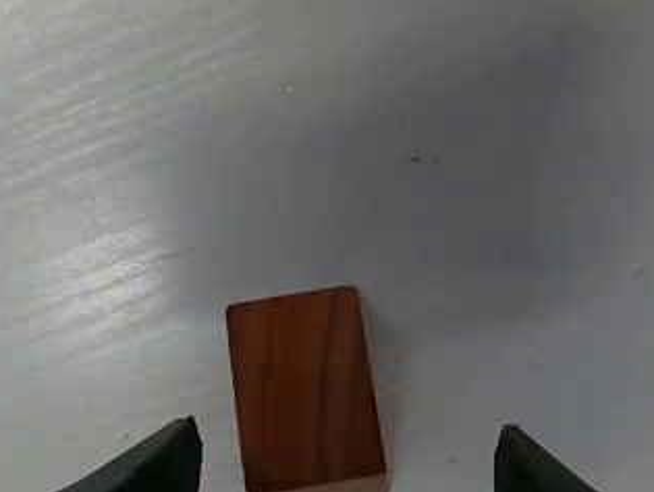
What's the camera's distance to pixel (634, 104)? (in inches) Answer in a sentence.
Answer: In this image, the depth of pixel (634, 104) is roughly 6.6 in.
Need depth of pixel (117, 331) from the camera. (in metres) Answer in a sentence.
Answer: The distance from the camera to pixel (117, 331) is 0.184 m.
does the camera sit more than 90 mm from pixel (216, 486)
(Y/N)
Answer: Y.
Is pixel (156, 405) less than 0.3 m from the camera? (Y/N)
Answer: Y.
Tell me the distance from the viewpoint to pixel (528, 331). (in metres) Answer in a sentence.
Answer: Seen from the camera, pixel (528, 331) lies at a depth of 0.186 m.
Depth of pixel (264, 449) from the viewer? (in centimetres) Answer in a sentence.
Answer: Pixel (264, 449) lies at roughly 17.0 cm from the camera.
